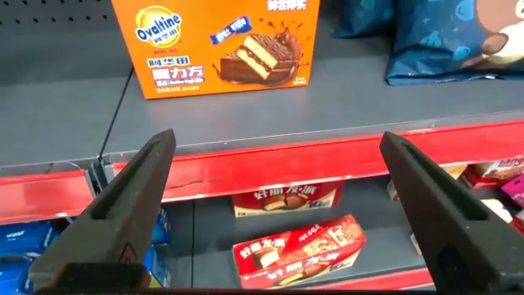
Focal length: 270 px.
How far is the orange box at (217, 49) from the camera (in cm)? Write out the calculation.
Physical span ≈ 18.4 cm
Edge pixels: (128, 49), (313, 49)
Span in pixels = 313 − 128 = 185 px
Distance from the camera = focal length × physical span / span in pixels = 270 × 18.4 / 185 = 26.9 cm
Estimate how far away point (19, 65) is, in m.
0.340
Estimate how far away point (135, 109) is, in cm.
27.4
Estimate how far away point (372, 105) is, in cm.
27.8
